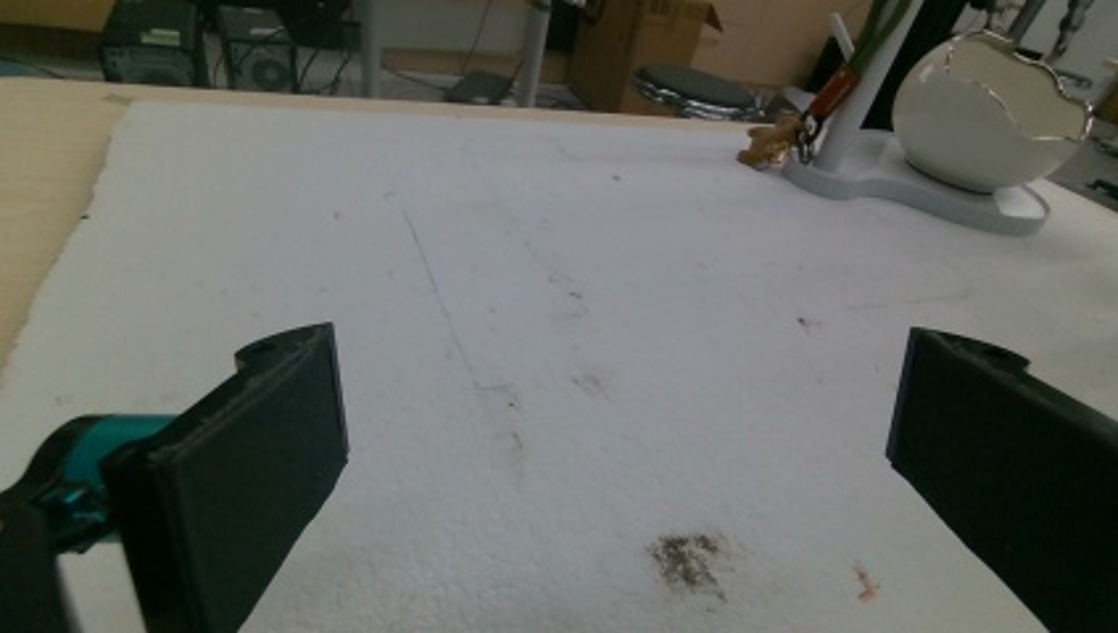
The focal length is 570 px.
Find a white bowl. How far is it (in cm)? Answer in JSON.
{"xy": [992, 125], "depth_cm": 41.3}
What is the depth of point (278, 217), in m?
0.259
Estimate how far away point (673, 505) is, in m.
0.178
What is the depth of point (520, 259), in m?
0.271
